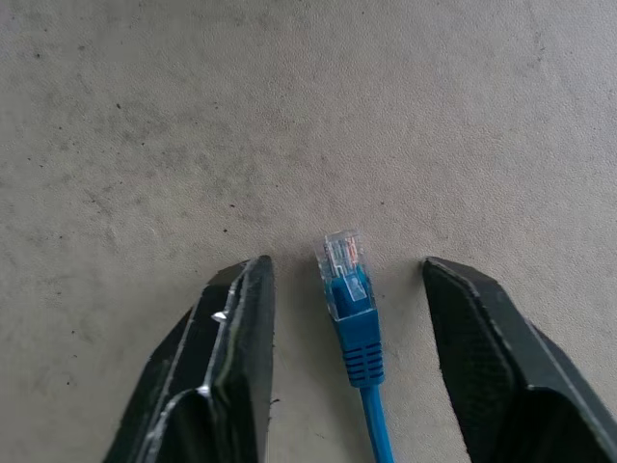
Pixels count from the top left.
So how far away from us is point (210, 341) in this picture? 6.4 cm
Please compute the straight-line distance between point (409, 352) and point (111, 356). 8.1 cm
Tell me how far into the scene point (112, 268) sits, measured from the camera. 10.1 cm
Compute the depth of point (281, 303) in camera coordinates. 10.5 cm
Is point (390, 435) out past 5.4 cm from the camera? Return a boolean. True
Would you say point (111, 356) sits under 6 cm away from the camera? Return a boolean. False
